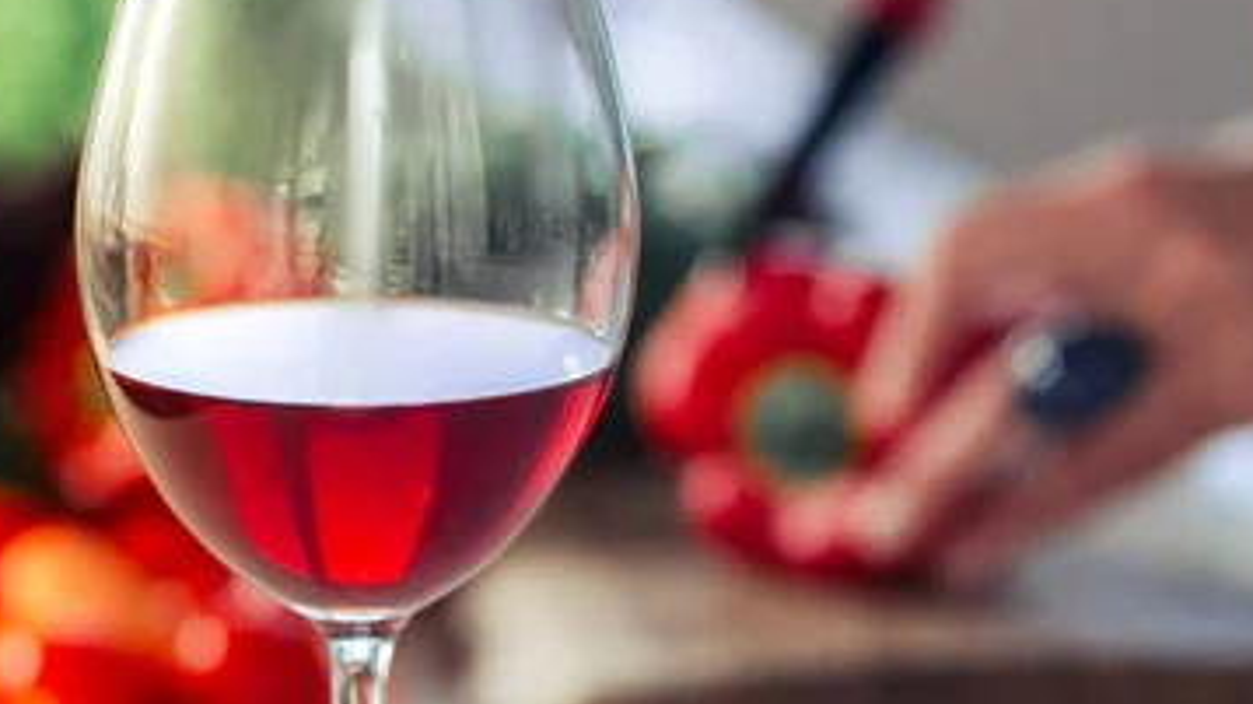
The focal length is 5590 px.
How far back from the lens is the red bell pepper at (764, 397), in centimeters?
I'd say 134.6 centimeters.
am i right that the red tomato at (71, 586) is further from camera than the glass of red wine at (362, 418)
yes
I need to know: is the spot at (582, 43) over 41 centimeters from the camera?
yes
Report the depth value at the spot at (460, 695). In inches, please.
That's 48.7 inches.
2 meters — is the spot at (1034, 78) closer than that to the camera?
no
